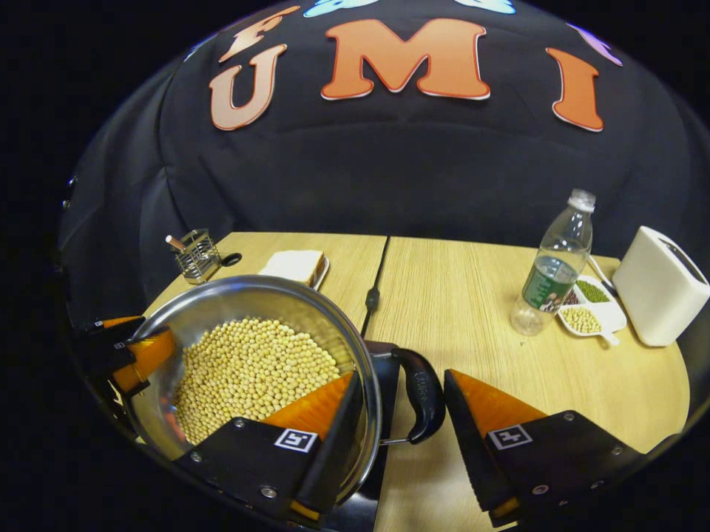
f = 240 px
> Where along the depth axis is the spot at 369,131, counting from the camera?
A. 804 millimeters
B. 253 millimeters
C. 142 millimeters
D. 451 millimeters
D.
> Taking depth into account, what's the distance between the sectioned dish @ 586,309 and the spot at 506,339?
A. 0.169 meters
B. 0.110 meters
A.
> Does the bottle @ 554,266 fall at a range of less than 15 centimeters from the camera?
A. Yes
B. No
B.
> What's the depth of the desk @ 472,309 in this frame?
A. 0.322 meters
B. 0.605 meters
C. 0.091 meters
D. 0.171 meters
A.
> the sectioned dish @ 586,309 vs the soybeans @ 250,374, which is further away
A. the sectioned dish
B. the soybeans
A.
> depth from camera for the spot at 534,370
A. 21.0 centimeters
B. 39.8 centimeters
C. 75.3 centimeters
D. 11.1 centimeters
A.
